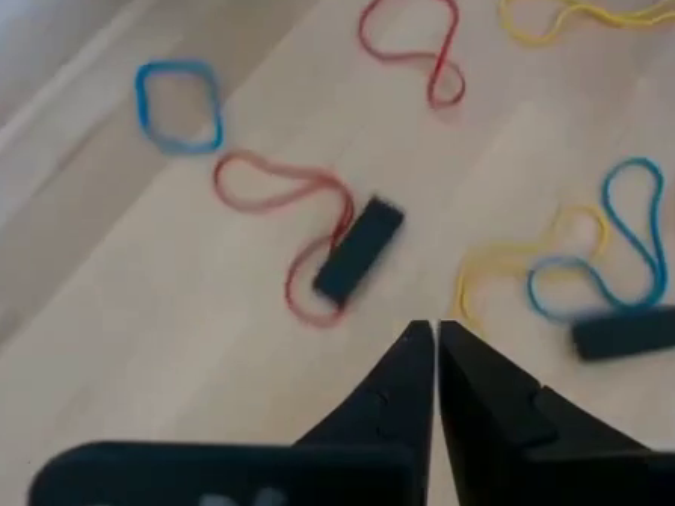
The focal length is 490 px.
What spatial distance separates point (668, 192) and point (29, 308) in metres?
0.354

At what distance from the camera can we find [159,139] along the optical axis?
28.8cm

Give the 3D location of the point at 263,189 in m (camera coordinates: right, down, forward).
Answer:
(-0.041, -0.035, 0.277)

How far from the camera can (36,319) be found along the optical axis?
26.7 centimetres

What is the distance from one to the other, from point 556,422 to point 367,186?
0.221m

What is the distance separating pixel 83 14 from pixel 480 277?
0.944 ft

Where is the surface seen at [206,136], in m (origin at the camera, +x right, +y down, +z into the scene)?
(-0.075, -0.067, 0.287)

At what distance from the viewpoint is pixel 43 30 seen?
0.311 m

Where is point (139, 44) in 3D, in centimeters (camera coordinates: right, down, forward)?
(-11.9, -12.6, 30.5)

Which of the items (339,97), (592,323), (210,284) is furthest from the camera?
(339,97)

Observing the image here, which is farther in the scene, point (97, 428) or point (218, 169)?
point (218, 169)

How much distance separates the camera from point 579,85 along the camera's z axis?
0.280m

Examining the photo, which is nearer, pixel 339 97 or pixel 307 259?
pixel 307 259

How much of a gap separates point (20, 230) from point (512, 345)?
27.3cm

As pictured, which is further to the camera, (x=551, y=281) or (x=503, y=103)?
(x=503, y=103)

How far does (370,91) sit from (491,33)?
0.275ft

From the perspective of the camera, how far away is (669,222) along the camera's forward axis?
0.841 feet

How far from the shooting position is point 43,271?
0.895 ft

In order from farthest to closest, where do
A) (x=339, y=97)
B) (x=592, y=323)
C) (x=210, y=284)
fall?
1. (x=339, y=97)
2. (x=210, y=284)
3. (x=592, y=323)

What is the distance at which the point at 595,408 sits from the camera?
236 mm

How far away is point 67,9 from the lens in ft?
1.029

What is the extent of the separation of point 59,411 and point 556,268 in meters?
0.267

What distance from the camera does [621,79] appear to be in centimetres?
28.0
